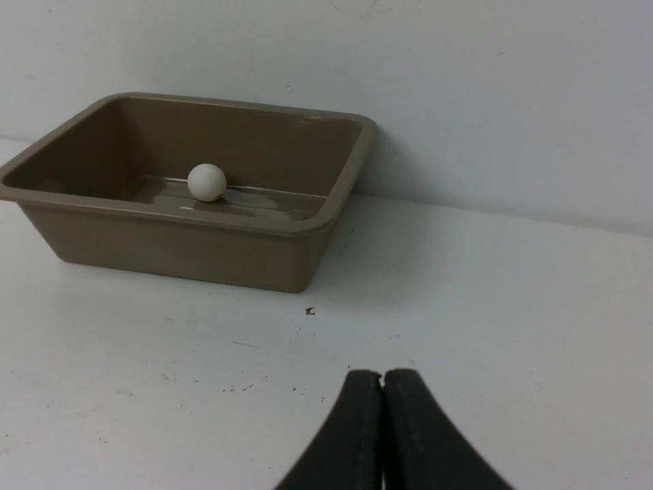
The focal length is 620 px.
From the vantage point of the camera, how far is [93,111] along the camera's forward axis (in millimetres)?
665

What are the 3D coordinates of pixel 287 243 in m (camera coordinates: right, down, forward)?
(-0.031, -0.001, 0.489)

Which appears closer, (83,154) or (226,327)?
(226,327)

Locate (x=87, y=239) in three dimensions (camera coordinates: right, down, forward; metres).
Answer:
(-0.210, -0.004, 0.559)

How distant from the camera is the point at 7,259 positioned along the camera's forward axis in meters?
0.603

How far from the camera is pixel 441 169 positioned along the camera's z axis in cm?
65.1

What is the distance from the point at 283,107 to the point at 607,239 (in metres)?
0.360

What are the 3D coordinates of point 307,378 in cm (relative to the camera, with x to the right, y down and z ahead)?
(-1.4, 10.1, 46.7)

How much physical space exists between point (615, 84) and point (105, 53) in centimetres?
53.0

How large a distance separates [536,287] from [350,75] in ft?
0.908

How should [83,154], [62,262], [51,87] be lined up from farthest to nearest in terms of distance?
[51,87]
[83,154]
[62,262]

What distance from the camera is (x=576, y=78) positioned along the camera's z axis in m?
0.556

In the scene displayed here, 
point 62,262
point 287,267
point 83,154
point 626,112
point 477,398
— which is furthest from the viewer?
point 83,154

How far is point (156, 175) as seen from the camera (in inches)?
28.77

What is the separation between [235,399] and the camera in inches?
17.83

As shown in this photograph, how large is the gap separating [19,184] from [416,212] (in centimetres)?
38.0

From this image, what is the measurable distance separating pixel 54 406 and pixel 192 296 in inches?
5.58

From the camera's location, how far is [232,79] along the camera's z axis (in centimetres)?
67.0

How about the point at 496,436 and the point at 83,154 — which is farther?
the point at 83,154

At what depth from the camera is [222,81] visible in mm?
675

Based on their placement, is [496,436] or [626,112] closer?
[496,436]

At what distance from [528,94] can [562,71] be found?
0.036 m

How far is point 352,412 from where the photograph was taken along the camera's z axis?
9.6cm
